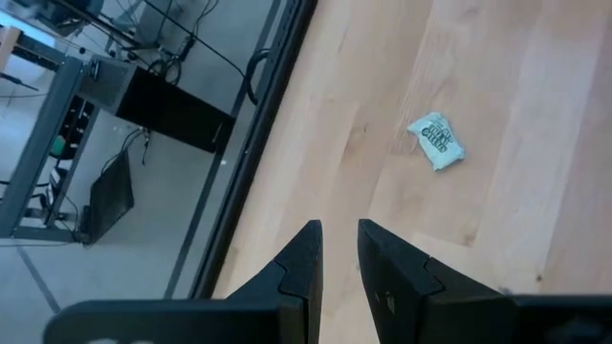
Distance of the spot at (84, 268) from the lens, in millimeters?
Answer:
2363 millimeters from the camera.
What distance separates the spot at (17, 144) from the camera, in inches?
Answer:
96.2 inches or so.
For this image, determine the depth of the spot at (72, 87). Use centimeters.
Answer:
The camera is 213.9 centimeters from the spot at (72, 87).
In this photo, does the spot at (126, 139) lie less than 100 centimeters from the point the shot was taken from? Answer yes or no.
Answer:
no
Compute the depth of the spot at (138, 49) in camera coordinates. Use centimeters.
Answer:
264.3 centimeters from the camera.
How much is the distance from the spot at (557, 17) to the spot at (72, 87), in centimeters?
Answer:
I'd say 269.1 centimeters.
